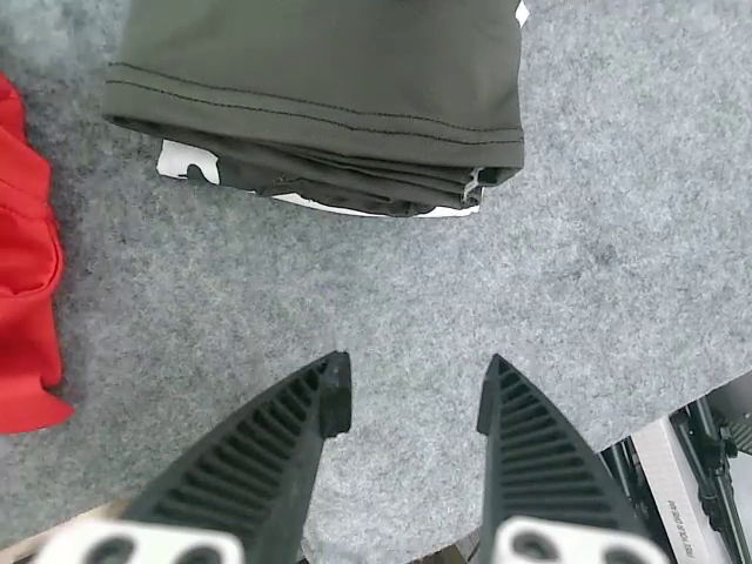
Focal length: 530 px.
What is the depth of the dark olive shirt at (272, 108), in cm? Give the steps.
True size ≈ 15.4 cm
Endpoints: (102, 108), (519, 108)
Size in the image = 519 − 102 = 417 px
Distance from the camera = focal length × true size / size in the image = 530 × 15.4 / 417 = 19.6 cm
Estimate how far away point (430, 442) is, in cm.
26.4
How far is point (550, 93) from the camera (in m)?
0.265
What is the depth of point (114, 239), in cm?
22.6
